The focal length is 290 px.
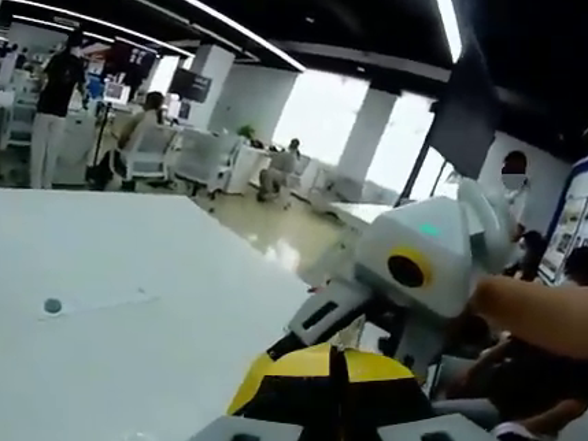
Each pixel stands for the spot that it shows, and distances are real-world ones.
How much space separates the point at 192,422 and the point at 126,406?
0.329 feet

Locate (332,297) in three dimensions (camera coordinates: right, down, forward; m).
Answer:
(0.024, 0.050, 0.183)

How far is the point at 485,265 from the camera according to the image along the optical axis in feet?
0.450

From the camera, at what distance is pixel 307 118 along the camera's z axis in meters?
5.371

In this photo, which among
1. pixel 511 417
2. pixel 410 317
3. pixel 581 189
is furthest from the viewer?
pixel 581 189

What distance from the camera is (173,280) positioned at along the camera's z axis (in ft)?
2.148

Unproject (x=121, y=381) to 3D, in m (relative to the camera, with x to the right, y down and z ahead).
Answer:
(-0.275, 0.244, 0.337)

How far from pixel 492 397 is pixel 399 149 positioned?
441.6 centimetres

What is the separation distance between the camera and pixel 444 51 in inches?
111.29

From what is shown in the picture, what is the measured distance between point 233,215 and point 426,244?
355.0cm

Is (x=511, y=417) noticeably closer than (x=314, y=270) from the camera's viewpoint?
Yes

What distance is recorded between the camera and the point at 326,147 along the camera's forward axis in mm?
5177

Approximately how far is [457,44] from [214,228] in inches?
99.69

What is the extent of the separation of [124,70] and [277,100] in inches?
136.74

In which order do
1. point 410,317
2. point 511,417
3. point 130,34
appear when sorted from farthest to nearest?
1. point 130,34
2. point 511,417
3. point 410,317

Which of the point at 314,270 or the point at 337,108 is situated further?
the point at 337,108

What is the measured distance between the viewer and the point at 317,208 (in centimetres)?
495.0

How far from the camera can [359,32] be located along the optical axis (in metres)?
3.339

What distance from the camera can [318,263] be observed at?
3.121 m

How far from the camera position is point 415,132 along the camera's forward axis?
444.9cm

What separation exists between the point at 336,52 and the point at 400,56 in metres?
1.108

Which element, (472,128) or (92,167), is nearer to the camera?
(472,128)

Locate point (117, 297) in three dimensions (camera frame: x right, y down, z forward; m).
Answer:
(-0.371, 0.159, 0.506)
